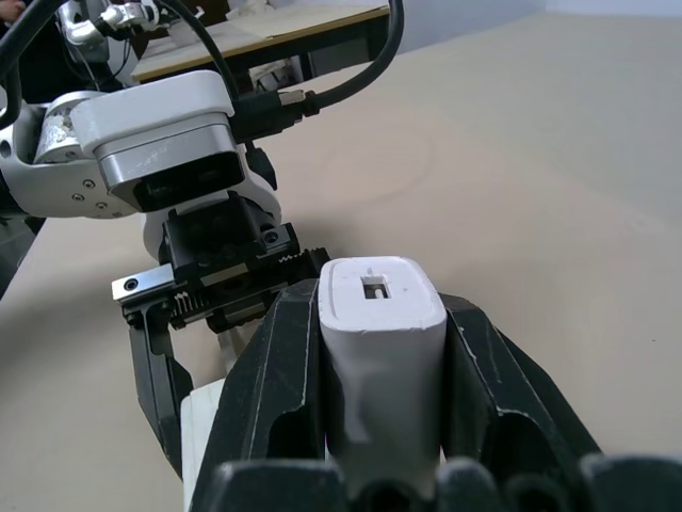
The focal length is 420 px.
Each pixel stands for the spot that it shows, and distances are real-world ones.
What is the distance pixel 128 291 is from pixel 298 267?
70 mm

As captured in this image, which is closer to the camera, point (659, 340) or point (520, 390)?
point (520, 390)

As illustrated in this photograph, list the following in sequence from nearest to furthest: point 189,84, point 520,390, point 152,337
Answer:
point 520,390 → point 189,84 → point 152,337

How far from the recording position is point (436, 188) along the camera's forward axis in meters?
0.309

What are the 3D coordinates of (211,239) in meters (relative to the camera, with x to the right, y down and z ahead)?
(-0.050, -0.006, 0.169)

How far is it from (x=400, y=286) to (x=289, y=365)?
2.7 cm

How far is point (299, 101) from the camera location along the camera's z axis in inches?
5.82

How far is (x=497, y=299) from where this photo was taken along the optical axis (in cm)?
20.8

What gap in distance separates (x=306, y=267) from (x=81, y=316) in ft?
0.552

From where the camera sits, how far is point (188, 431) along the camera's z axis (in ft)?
0.437

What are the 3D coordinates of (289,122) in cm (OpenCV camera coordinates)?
(-1.8, -4.8, 15.4)

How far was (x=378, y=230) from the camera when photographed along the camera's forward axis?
10.93 inches

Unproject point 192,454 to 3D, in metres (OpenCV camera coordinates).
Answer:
(-0.044, 0.061, 0.126)

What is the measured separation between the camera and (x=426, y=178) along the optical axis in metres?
0.324

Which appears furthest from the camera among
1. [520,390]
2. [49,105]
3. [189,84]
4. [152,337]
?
[49,105]

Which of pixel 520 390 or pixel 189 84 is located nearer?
pixel 520 390

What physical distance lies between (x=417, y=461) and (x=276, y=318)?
0.035 m

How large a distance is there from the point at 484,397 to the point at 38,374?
9.75 inches

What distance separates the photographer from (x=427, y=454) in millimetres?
74

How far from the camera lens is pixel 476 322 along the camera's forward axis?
7.5 cm

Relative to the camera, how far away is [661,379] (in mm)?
162

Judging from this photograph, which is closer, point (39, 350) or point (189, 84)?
point (189, 84)

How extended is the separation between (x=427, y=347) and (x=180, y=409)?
105 millimetres
